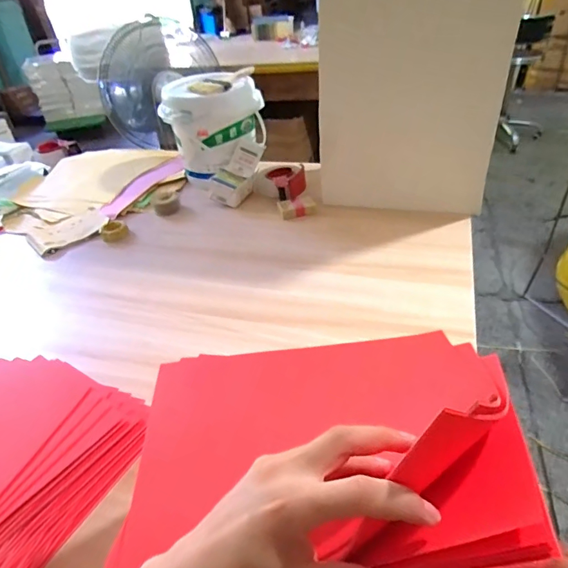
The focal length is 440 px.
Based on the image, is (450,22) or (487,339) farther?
(487,339)

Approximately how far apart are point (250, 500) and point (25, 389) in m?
0.53

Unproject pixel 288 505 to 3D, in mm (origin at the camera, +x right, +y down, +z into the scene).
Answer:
(2, 127, 254)

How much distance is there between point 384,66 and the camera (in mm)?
949

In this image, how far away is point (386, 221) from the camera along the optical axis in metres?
1.05

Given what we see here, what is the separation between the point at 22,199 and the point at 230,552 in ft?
4.31

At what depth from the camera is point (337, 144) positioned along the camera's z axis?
1.04 meters

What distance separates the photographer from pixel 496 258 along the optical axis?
7.223ft

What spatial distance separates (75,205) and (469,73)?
1034 millimetres

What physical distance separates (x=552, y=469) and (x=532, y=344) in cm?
56.3

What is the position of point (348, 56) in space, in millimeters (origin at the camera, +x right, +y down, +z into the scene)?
(138, -483, 944)

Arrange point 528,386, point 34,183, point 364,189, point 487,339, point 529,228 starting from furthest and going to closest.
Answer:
point 529,228 > point 487,339 > point 528,386 > point 34,183 > point 364,189

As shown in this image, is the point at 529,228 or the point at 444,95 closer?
the point at 444,95

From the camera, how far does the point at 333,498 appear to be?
248 mm

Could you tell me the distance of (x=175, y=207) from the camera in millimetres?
1177

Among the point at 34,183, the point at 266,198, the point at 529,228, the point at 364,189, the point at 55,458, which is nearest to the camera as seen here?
the point at 55,458

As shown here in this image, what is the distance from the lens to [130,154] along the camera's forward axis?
1.44 meters

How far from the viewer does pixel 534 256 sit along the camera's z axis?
2.16 m

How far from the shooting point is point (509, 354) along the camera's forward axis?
1.70m

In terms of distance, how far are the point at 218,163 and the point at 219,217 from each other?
0.19 m

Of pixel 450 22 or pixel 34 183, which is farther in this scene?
pixel 34 183

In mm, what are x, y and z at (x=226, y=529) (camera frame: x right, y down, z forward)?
(-34, 146, 264)

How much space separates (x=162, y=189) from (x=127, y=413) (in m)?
0.82
